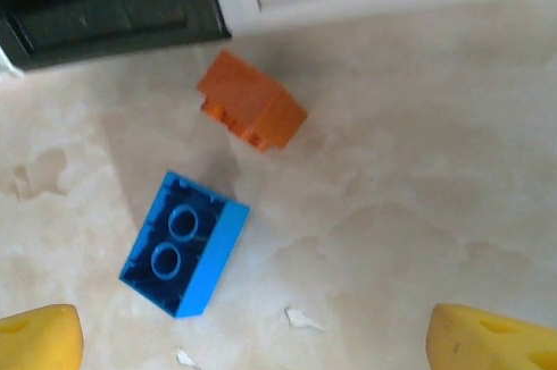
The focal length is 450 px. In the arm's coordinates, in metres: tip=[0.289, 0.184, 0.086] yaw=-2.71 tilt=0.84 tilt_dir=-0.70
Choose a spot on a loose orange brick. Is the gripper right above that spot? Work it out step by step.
Loose orange brick: at (252, 103)
Where the gripper would land: (346, 311)
Offset right in the image ≈ -0.021 m
Offset up in the image ≈ 0.072 m
Image right, in the arm's axes = (cos(yaw), sin(yaw)) = (cos(-2.71), sin(-2.71)) = (-0.908, -0.418)
Image up, in the arm's axes = (-sin(yaw), cos(yaw)) = (0.418, -0.908)
Move = offset right × image right + offset up × image up = -0.021 × (-0.908, -0.418) + 0.072 × (0.418, -0.908) = (0.049, -0.057) m
Target = tip + move = (0.289, 0.184) + (0.049, -0.057) = (0.338, 0.127) m
Distance to move = √(0.049² + (-0.057)²) = 0.075 m
Lined up (within 0.02 m)? 0.075 ≥ 0.02, so no
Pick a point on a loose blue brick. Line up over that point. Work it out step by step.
Loose blue brick: at (182, 244)
Where the gripper would land: (346, 311)
Offset right in the image ≈ -0.057 m
Offset up in the image ≈ 0.025 m
Image right, in the arm's axes = (cos(yaw), sin(yaw)) = (cos(-2.71), sin(-2.71)) = (-0.908, -0.418)
Image up, in the arm's axes = (-sin(yaw), cos(yaw)) = (0.418, -0.908)
Move = offset right × image right + offset up × image up = -0.057 × (-0.908, -0.418) + 0.025 × (0.418, -0.908) = (0.062, 0.001) m
Target = tip + move = (0.289, 0.184) + (0.062, 0.001) = (0.351, 0.185) m
Distance to move = √(0.062² + 0.001²) = 0.062 m
Already lined up (within 0.02 m)? 0.062 ≥ 0.02, so no
